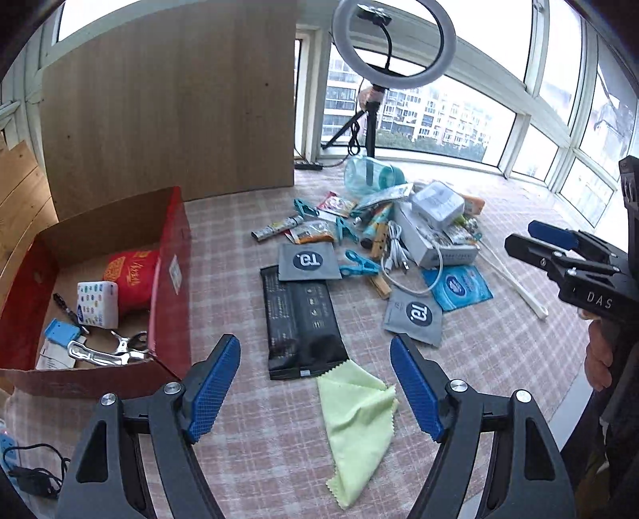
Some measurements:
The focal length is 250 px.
the point at <354, 280> depth value: 30.9 centimeters
the point at <439, 175> depth value: 61.0 centimeters
the point at <202, 76> depth value: 28.2 centimeters
the point at <499, 285> depth value: 32.8 centimeters
